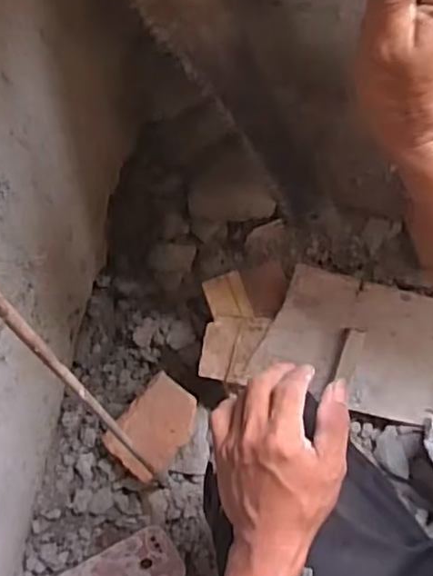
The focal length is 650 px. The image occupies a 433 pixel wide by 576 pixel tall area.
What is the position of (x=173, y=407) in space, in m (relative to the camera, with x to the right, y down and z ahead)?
(-0.049, 0.137, 0.732)

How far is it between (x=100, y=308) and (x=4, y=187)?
322mm

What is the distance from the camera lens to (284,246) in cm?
81.9

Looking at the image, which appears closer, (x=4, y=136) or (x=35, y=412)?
(x=4, y=136)

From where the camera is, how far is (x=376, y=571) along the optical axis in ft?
1.482

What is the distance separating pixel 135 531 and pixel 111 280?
0.307 metres

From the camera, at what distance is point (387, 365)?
76.4cm

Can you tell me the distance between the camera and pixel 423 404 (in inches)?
30.42

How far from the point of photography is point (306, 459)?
1.401 ft

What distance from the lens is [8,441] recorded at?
59.6 cm

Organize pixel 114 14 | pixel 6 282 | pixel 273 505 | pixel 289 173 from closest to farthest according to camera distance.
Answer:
1. pixel 273 505
2. pixel 6 282
3. pixel 114 14
4. pixel 289 173

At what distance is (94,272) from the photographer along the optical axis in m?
0.750

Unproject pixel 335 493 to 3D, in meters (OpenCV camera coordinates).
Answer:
(0.081, 0.140, 0.438)

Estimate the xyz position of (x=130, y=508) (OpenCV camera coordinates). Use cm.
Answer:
(-10.6, 27.2, 77.7)

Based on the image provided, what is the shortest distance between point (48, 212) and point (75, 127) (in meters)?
0.082

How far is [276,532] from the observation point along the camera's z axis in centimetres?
42.1

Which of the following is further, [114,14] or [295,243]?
[295,243]

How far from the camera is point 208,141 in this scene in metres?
0.802

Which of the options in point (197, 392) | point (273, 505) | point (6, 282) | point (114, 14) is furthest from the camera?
point (197, 392)

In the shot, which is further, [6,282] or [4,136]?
[6,282]

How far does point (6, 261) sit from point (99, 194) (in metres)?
0.215

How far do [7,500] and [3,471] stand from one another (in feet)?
0.170

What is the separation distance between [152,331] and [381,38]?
52.1cm
